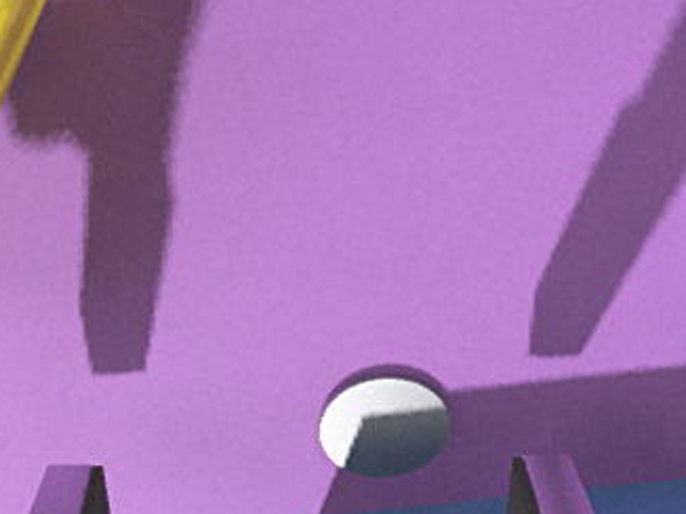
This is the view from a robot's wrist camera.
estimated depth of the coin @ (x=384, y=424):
182 mm
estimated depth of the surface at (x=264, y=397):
180 mm
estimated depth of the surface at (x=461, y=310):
172 mm
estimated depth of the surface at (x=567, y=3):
146 mm
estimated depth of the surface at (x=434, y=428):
183 mm
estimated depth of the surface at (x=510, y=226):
164 mm
